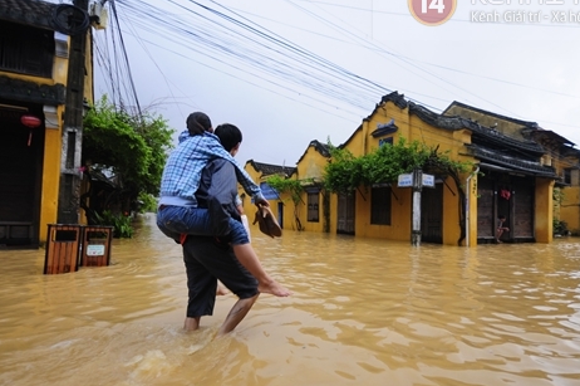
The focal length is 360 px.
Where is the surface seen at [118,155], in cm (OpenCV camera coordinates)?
(-469, -103, 1015)

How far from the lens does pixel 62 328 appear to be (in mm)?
2723

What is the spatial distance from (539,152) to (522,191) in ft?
7.14

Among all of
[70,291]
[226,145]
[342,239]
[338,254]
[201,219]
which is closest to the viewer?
[201,219]

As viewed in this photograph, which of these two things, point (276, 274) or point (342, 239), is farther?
point (342, 239)

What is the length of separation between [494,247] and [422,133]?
499 cm

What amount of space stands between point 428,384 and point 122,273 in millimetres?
4646

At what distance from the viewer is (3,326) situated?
2760mm

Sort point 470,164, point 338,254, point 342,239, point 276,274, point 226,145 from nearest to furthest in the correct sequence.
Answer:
1. point 226,145
2. point 276,274
3. point 338,254
4. point 470,164
5. point 342,239

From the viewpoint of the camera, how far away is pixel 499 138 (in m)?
14.6

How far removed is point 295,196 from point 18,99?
1482 cm

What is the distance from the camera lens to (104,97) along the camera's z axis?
10506mm

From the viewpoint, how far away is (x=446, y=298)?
153 inches

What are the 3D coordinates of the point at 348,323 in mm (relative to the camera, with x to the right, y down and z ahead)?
(482, 1072, 2904)

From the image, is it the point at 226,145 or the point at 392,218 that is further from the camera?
the point at 392,218

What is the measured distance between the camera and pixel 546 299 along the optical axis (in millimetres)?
3921

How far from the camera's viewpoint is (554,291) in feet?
14.6

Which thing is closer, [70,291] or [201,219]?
[201,219]

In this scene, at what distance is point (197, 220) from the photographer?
2.25m

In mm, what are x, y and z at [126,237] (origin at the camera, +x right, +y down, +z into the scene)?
(-5524, 1499, 12418)

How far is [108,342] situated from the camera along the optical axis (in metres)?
2.44

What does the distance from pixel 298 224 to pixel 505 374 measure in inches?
754

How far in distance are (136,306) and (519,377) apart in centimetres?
312
